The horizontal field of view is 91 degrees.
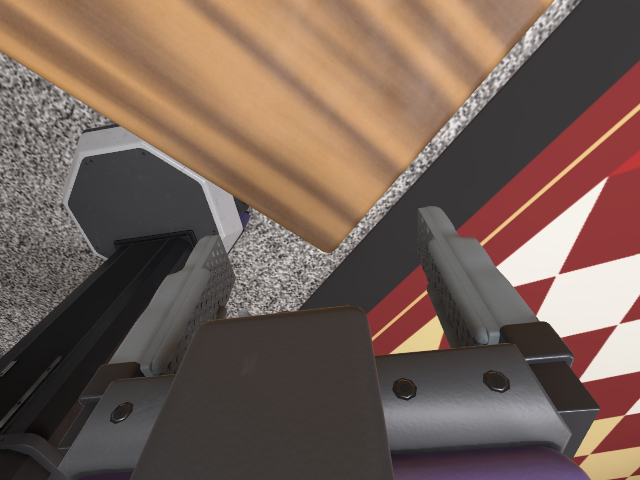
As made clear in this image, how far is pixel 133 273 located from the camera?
0.775m

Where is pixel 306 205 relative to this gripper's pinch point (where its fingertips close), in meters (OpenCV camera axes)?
(-0.014, -0.038, 0.165)

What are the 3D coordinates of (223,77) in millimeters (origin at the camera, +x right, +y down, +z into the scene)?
(-81, -136, 265)

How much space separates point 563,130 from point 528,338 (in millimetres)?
1211

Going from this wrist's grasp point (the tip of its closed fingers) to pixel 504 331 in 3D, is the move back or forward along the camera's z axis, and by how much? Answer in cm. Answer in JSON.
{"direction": "back", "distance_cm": 7.7}

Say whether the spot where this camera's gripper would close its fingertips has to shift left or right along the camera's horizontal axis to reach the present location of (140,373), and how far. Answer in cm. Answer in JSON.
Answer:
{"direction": "left", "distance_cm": 5.2}

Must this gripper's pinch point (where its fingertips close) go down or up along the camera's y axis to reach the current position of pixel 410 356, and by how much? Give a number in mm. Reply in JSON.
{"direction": "down", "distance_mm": 23}

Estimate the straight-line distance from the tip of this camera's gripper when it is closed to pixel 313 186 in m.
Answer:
0.164

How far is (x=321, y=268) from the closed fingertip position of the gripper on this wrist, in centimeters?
113.6

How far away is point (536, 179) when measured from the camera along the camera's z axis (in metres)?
1.069

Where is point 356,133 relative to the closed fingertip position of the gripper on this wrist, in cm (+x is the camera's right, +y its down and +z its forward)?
(3.3, -9.9, 12.8)

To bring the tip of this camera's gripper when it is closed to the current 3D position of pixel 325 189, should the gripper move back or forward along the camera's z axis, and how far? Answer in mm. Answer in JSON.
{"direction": "forward", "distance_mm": 156}

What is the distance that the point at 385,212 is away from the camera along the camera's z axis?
1159mm

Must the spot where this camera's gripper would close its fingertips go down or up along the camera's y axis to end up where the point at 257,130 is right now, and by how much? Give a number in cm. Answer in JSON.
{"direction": "up", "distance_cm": 10.2}

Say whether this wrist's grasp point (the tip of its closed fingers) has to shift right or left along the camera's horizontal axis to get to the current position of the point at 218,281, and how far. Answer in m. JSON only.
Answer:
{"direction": "left", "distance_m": 0.047}

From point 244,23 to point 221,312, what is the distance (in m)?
0.227

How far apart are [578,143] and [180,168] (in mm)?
1209

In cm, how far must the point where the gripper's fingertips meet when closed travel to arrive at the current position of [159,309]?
7.7

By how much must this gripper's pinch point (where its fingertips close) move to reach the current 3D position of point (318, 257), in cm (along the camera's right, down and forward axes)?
(-0.6, 6.7, 110.4)

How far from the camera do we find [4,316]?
1.450 meters
